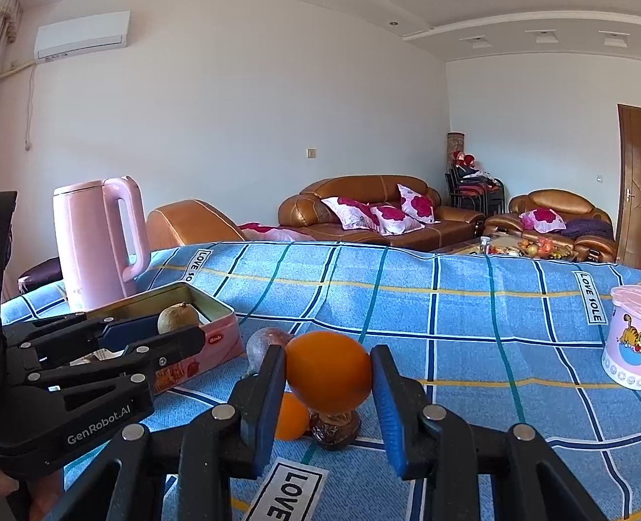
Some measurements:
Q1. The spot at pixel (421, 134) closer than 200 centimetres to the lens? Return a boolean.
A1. False

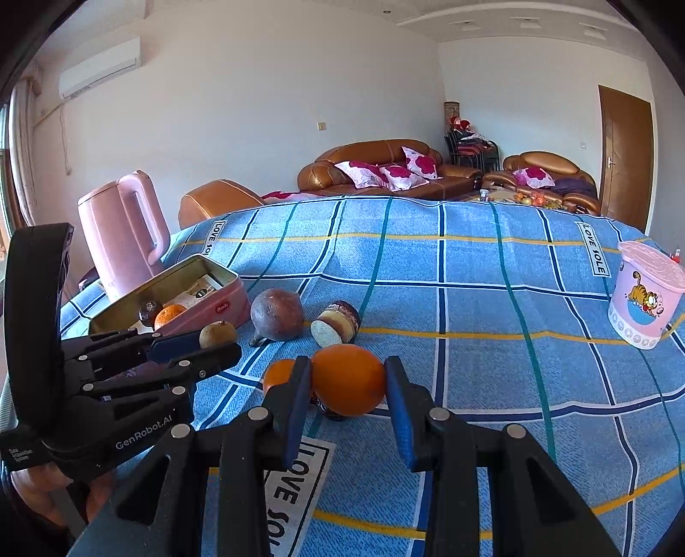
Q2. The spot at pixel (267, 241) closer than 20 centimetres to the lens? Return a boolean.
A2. False

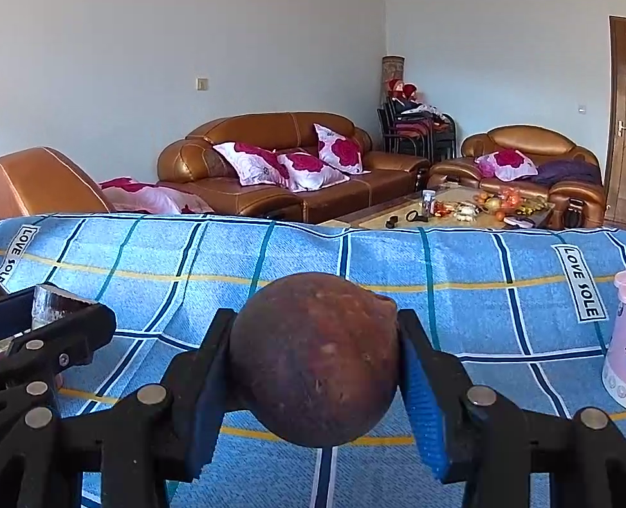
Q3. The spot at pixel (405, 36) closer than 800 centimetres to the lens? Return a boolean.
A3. True

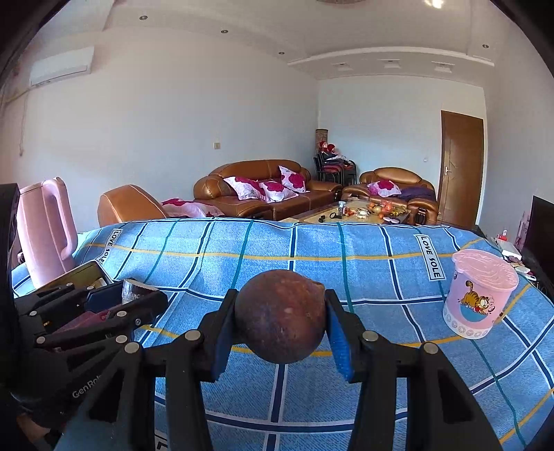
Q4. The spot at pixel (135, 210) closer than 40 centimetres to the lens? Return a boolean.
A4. False

